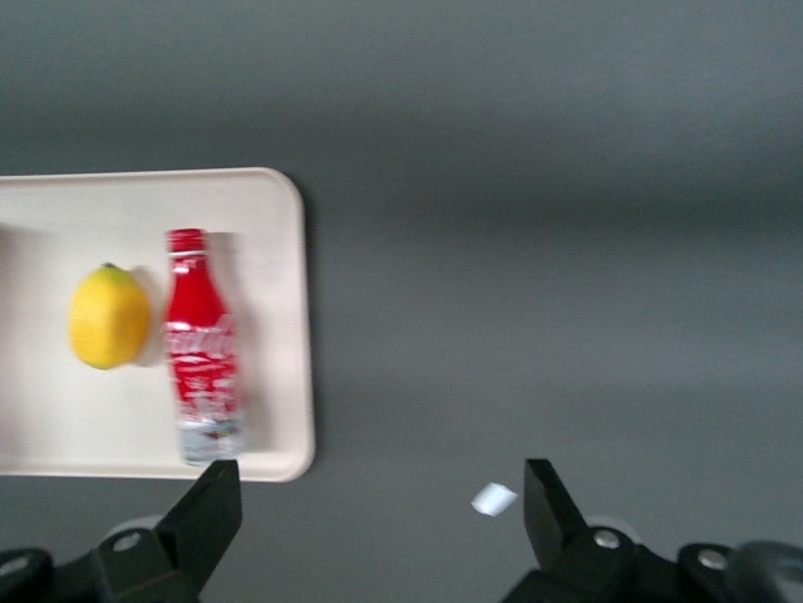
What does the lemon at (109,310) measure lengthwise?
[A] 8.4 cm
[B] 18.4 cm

[A] 8.4 cm

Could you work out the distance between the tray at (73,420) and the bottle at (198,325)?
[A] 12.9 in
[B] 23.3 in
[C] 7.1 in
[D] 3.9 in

[C] 7.1 in

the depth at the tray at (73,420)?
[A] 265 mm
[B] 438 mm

[B] 438 mm

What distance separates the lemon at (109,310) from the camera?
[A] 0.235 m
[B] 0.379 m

[B] 0.379 m

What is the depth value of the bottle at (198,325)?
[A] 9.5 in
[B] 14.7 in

[B] 14.7 in

